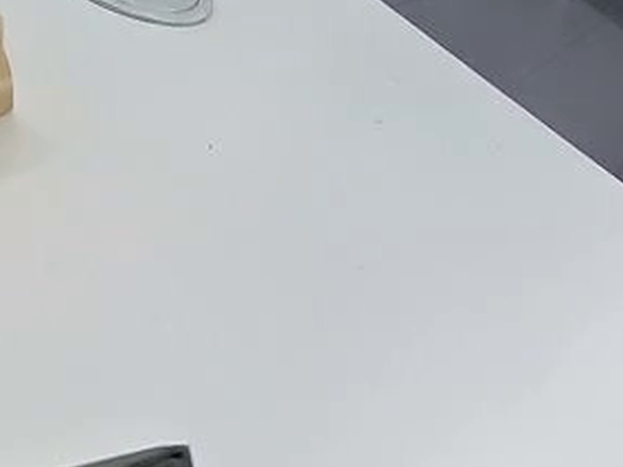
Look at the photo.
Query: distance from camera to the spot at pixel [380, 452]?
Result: about 6 in
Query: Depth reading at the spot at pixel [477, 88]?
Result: about 13 in
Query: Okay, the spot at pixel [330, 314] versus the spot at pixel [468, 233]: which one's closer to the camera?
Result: the spot at pixel [330, 314]
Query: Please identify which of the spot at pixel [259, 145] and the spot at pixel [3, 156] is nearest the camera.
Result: the spot at pixel [3, 156]
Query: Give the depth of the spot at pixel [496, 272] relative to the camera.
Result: about 9 in
